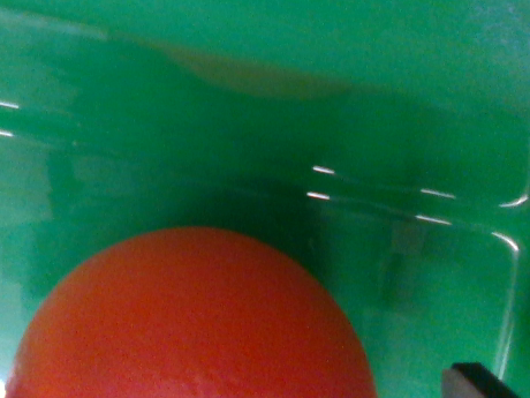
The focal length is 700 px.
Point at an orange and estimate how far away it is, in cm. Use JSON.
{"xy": [174, 312], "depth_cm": 11.8}
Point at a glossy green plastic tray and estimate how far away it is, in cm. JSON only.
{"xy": [108, 43], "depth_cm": 16.9}
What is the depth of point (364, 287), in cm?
17.5
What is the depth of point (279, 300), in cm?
12.4
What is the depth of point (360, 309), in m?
0.17
